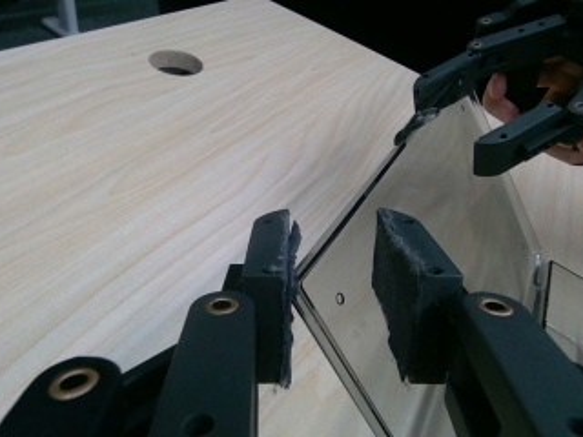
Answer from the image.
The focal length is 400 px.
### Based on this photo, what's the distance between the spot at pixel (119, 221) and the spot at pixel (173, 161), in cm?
approx. 7 centimeters

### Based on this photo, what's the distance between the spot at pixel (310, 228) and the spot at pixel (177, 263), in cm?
approx. 9 centimeters

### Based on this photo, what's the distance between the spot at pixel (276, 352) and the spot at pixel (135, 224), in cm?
approx. 19 centimeters

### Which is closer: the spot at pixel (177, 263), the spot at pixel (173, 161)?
the spot at pixel (177, 263)

